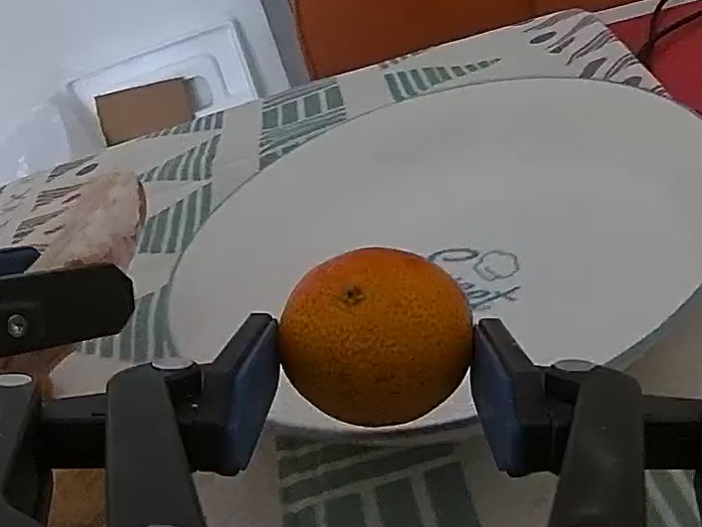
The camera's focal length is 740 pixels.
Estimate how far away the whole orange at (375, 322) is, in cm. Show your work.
Actual size ≈ 3.4 cm
Edges: (375, 248), (375, 427)
Size in the image = 427 − 248 = 179 px
Distance from the camera = focal length × actual size / size in the image = 740 × 3.4 / 179 = 14.1 cm
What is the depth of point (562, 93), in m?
0.313
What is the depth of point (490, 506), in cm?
18.5
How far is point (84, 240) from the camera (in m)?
0.189
